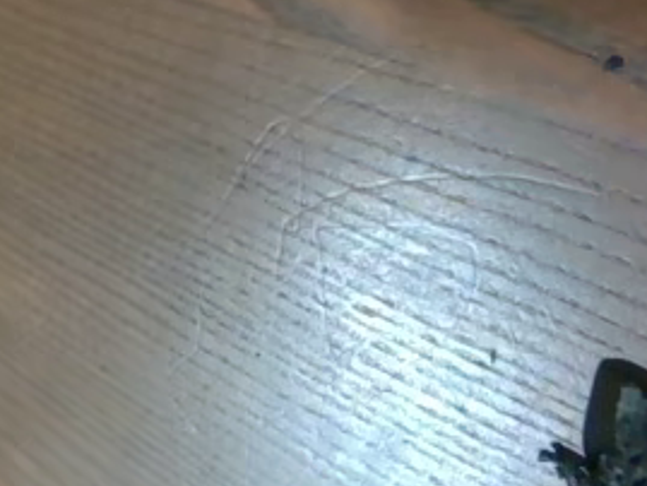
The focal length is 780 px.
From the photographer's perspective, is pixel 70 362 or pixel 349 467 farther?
pixel 70 362

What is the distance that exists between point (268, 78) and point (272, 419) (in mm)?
81

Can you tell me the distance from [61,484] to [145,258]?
87mm

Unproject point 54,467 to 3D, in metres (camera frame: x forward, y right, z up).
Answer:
(0.230, -0.081, -0.068)

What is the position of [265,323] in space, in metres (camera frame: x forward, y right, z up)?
(0.182, -0.014, -0.018)

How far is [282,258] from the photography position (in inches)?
6.88

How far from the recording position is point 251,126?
0.549 ft

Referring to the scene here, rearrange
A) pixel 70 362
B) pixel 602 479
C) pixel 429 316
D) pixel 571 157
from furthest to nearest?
1. pixel 70 362
2. pixel 429 316
3. pixel 571 157
4. pixel 602 479

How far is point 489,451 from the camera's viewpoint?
6.66 inches

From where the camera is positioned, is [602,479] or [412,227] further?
[412,227]

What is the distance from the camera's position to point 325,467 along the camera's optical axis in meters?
0.187

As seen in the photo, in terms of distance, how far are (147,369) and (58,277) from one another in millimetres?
35

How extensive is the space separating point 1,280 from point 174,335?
0.061 meters

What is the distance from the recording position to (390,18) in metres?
0.149

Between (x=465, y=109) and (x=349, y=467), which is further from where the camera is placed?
(x=349, y=467)

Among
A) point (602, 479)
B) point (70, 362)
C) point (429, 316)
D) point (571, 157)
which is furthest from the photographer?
point (70, 362)

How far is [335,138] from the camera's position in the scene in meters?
0.161

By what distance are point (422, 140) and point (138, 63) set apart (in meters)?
0.068

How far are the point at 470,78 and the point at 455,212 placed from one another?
26 millimetres

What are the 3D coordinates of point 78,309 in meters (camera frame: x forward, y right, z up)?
(0.206, -0.066, -0.018)

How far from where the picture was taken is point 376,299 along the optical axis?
0.553 feet

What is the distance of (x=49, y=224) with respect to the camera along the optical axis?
202 mm

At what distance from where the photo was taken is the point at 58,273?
8.07 inches
